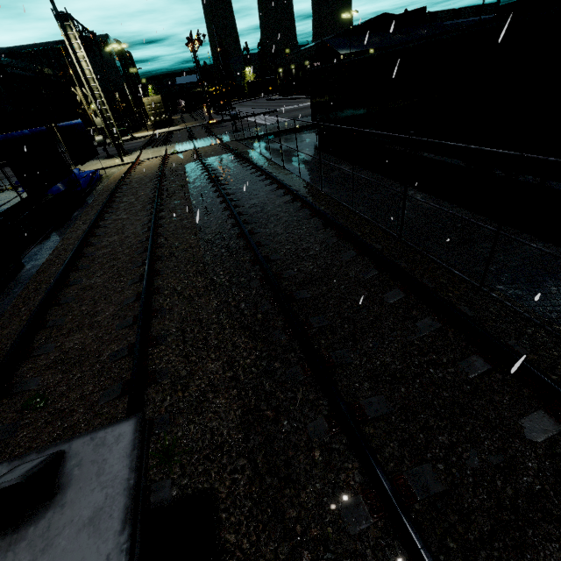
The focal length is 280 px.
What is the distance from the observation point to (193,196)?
37.1 feet

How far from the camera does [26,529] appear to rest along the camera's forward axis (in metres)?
1.43

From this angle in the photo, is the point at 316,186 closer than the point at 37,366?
No

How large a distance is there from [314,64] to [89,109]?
49174mm

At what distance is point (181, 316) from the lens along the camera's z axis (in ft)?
16.6

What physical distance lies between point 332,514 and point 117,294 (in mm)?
5500

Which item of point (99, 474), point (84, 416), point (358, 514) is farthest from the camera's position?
point (84, 416)

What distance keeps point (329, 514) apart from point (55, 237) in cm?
1178

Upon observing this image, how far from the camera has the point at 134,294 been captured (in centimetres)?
574

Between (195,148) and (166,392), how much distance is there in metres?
20.9

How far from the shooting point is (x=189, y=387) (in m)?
3.80

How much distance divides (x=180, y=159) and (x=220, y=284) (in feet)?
56.0

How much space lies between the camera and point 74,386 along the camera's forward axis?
407cm

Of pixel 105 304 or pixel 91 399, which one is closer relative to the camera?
pixel 91 399

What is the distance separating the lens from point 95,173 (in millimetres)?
18031

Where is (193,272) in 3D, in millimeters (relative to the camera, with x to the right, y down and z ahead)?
(-1981, -189, 6371)

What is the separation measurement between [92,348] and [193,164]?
47.2 ft

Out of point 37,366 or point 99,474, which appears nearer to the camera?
point 99,474

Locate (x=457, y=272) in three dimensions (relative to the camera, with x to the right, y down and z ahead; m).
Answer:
(3.13, -0.15, 4.98)

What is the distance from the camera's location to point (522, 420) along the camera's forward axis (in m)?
2.86

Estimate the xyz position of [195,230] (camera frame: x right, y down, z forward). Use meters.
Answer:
(-2.53, -1.48, 8.40)

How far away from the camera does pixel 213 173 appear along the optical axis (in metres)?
13.5

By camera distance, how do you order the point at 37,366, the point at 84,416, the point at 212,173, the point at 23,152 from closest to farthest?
the point at 84,416 → the point at 37,366 → the point at 23,152 → the point at 212,173
